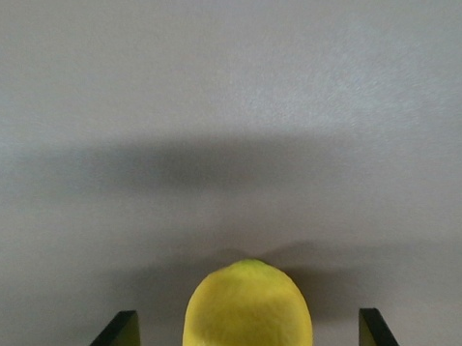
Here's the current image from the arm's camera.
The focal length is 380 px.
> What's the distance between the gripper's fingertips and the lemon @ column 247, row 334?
0.9 cm
